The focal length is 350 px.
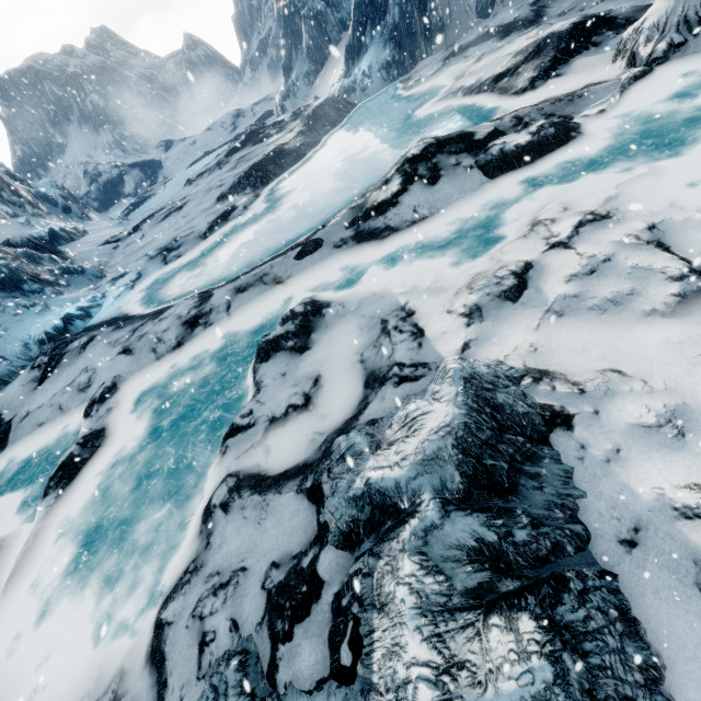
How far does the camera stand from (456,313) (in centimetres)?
495

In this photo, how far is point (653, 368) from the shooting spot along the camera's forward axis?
133 inches

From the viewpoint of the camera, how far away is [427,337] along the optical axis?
16.0 ft

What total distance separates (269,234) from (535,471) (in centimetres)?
1188

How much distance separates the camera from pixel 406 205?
25.6 ft

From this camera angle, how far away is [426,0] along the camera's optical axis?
71.5 ft

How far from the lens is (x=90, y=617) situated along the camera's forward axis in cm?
458

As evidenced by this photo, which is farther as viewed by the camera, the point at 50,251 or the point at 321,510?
the point at 50,251

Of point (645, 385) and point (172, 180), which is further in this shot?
point (172, 180)

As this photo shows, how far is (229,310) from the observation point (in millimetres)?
8633

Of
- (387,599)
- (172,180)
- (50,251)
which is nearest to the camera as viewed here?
(387,599)

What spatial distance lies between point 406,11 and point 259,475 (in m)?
28.8

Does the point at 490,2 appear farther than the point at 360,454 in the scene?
Yes

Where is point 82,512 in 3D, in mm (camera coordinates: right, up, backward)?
(-4692, -2830, -6141)

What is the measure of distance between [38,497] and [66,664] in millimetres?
4159

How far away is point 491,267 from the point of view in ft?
17.8

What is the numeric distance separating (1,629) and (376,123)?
2106 centimetres

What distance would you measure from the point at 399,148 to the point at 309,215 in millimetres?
4282

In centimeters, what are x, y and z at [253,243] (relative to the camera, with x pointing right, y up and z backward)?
(-352, 388, -1274)

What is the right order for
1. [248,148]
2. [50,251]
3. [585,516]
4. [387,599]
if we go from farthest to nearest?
[248,148] → [50,251] → [585,516] → [387,599]

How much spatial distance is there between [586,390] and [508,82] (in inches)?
481

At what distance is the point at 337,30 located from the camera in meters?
32.3

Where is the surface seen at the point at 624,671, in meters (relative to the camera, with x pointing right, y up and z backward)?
(1.56, -1.83, -2.00)
